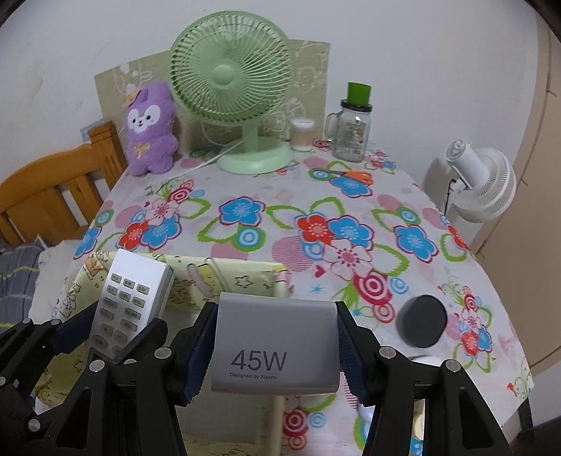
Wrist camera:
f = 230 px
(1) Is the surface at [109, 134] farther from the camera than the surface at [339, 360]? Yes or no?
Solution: yes
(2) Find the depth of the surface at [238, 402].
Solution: 17 cm
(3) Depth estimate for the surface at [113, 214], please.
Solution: 37 cm
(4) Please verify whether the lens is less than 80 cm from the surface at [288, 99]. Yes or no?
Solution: yes
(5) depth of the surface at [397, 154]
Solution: 68 cm
